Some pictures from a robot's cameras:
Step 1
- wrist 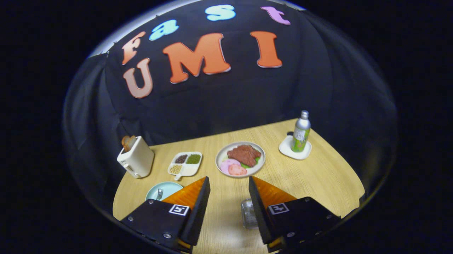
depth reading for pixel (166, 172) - 0.478 m
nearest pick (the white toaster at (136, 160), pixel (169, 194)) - pixel (169, 194)
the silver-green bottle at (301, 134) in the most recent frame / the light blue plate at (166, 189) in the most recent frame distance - 0.595 m
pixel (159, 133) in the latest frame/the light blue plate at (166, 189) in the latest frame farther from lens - pixel (159, 133) in the latest frame
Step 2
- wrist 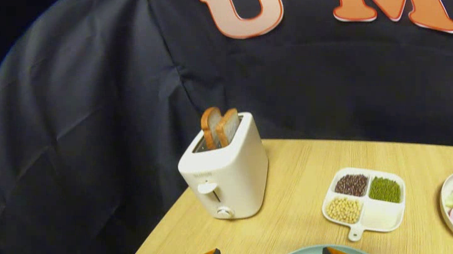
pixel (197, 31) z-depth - 0.715 m
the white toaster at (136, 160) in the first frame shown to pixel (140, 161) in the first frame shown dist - 0.030 m
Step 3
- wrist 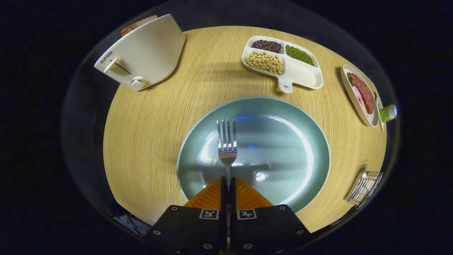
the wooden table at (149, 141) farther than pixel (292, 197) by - 0.047 m
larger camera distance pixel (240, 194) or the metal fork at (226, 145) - the metal fork at (226, 145)
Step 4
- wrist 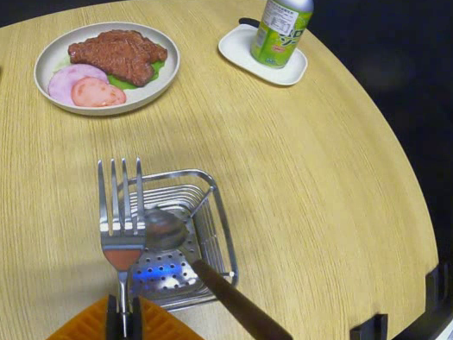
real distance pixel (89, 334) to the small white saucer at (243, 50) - 0.467 m
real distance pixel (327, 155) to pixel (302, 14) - 0.221 m
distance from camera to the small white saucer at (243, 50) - 0.433 m
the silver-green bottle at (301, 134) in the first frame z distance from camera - 0.387 m
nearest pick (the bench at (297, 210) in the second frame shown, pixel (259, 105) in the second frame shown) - the bench at (297, 210) in the second frame shown
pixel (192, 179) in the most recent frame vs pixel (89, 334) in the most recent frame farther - pixel (192, 179) in the most recent frame
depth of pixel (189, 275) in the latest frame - 0.242 m
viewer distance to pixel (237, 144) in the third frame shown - 0.150 m
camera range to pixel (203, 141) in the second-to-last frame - 0.153 m
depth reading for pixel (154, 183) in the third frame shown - 0.167 m
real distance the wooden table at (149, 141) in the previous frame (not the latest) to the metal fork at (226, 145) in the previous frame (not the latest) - 0.150 m
